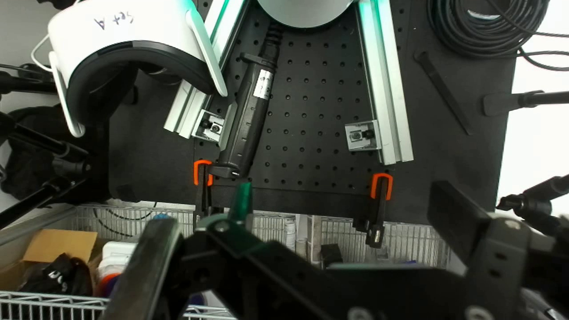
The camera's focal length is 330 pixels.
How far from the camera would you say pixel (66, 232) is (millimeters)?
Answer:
1054 mm
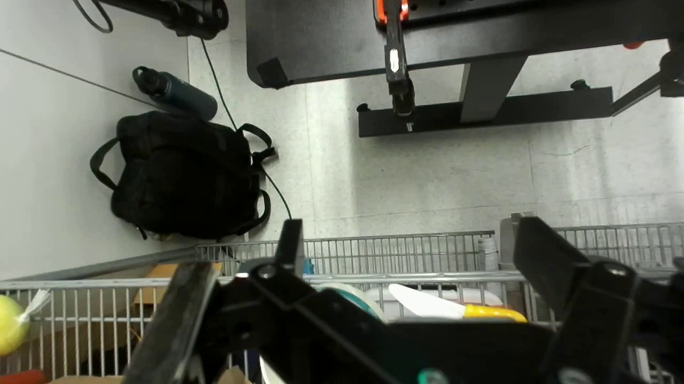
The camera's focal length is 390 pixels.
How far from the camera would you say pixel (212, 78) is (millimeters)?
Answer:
1310 mm
